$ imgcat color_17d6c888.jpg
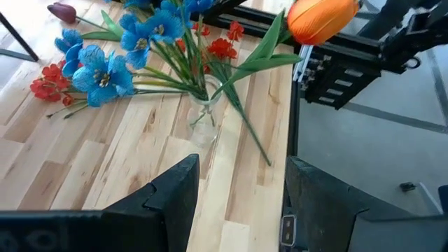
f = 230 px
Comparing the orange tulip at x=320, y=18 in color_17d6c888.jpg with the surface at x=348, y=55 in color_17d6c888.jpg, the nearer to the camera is the orange tulip at x=320, y=18 in color_17d6c888.jpg.
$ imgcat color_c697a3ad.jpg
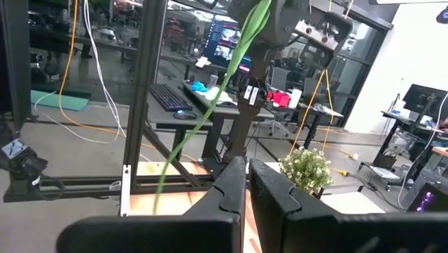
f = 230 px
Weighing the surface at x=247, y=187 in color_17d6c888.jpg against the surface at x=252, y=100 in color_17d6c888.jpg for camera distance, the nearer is the surface at x=247, y=187 in color_17d6c888.jpg.
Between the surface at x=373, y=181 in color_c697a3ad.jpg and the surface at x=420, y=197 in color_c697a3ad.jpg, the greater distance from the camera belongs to the surface at x=373, y=181 in color_c697a3ad.jpg.
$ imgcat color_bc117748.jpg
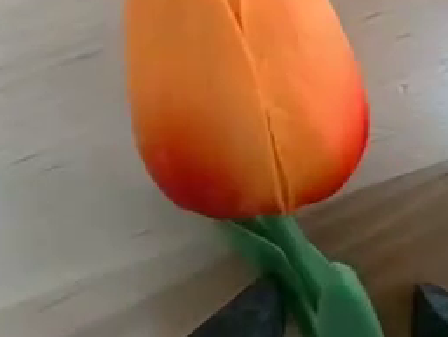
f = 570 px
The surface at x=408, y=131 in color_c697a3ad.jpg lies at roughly 299.1 cm from the camera.
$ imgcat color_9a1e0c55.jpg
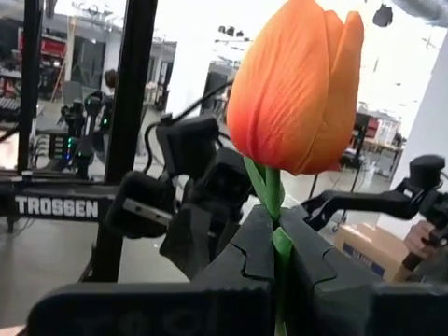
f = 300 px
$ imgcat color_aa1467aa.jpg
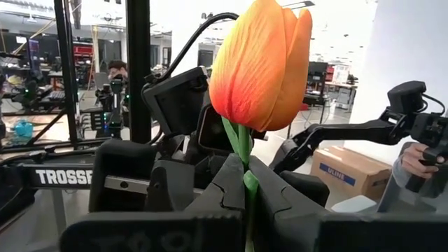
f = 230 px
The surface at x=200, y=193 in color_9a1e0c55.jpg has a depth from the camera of 32.2 cm.
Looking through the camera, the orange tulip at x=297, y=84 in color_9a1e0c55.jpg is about 7.9 cm away.
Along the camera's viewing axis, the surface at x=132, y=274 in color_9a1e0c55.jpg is 232.1 cm out.
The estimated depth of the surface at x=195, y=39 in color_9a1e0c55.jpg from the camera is 390.0 cm.
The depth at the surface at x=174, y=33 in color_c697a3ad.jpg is 335.7 cm.
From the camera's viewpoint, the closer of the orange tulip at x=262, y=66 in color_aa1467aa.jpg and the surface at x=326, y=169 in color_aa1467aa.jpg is the orange tulip at x=262, y=66 in color_aa1467aa.jpg.
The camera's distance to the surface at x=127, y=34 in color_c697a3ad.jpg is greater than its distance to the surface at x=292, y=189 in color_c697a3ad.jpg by 302.3 cm.
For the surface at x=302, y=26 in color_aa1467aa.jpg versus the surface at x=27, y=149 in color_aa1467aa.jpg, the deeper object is the surface at x=27, y=149 in color_aa1467aa.jpg.
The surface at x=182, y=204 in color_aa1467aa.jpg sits 14.8 cm from the camera.
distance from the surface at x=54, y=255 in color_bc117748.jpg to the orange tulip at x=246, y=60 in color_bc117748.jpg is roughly 4.6 cm
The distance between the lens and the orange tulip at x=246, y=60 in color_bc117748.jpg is 8.1 cm.
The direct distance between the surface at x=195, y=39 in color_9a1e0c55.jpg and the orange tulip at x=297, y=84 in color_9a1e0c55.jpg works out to 417.0 cm.
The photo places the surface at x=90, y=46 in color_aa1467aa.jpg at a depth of 405.0 cm.
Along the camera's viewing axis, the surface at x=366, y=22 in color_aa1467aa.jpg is 369.2 cm out.
